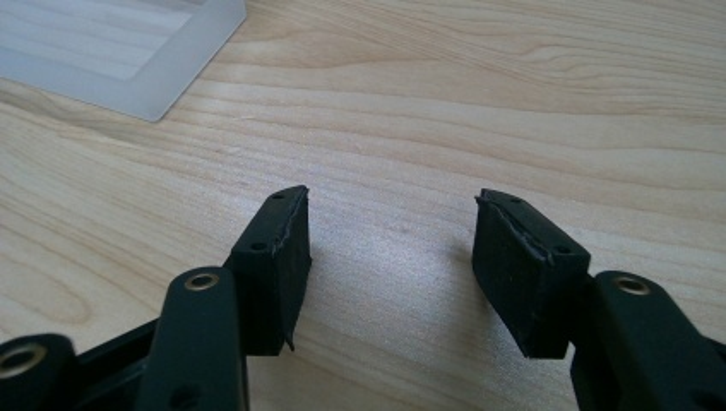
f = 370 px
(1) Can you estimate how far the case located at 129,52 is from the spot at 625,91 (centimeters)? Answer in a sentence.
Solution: The vector from the spot at 625,91 to the case located at 129,52 has a length of 20.0 centimeters.
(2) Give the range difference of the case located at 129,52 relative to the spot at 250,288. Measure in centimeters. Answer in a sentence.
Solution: Along the depth axis, the case located at 129,52 lies beyond the spot at 250,288 by 8.4 centimeters.
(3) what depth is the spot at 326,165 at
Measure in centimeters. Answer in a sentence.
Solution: Seen from the camera, the spot at 326,165 lies at a depth of 12.5 centimeters.
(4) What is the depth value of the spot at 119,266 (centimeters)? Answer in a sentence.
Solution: The camera is separated from the spot at 119,266 by 10.6 centimeters.
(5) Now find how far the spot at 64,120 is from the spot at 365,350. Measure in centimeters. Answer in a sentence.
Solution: distance from the spot at 365,350 to the spot at 64,120 is roughly 13.3 centimeters
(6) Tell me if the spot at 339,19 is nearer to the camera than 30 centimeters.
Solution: yep
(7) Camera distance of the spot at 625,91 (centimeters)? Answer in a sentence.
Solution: The distance between the camera and the spot at 625,91 comes out to 14.4 centimeters.
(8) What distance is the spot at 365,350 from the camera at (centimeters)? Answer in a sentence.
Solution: From the lens, the spot at 365,350 is about 9.6 centimeters away.
